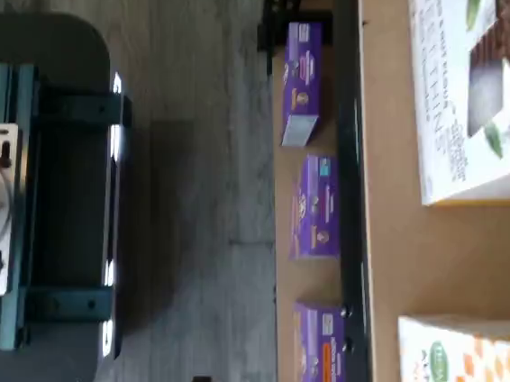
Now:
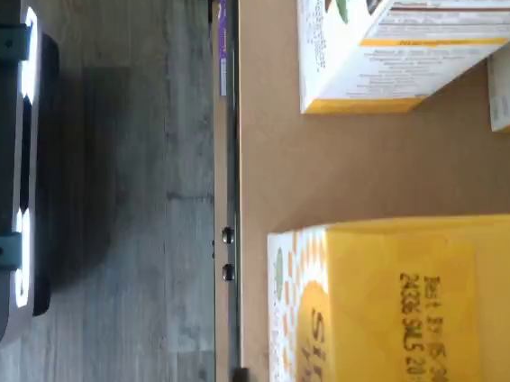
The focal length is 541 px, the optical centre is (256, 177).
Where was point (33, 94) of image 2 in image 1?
[118, 154]
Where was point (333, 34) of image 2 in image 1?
[478, 157]
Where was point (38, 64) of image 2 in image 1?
[122, 125]
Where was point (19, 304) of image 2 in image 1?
[104, 353]
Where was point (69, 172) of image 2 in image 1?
[137, 220]
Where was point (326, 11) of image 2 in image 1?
[469, 136]
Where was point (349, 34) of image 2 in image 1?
[501, 165]
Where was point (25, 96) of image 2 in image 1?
[112, 157]
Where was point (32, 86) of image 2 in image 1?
[118, 146]
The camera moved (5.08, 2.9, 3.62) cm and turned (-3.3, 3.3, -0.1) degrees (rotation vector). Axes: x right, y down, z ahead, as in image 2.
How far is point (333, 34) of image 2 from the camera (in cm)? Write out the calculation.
In image 1: (478, 157)
Lens distortion: small
With the camera's turn undone = (478, 157) rotated by (3.3, -3.3, 0.1) degrees = (443, 127)
Shift in x = 443 - 333 = 110 px
Pixels from centre = 443 - 256 = 187 px
Depth = (focal length · move right - pixels from centre · move ahead) / shift = (541 · 5.08 - 187 · 3.62) / 110 = (2748.28 - 676.94) / 110 = 2071.34 / 110 = 18.8 cm
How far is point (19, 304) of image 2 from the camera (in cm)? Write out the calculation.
In image 1: (104, 353)
Lens distortion: small
With the camera's turn undone = (104, 353) rotated by (3.3, -3.3, 0.1) degrees = (72, 322)
Shift in x = 72 - 19 = 53 px
Pixels from centre = 72 - 256 = -184 px
Depth = (focal length · move right - pixels from centre · move ahead) / shift = (541 · 5.08 - (-184) · 3.62) / 53 = (2748.28 - (-666.08)) / 53 = 3414.36 / 53 = 64.4 cm
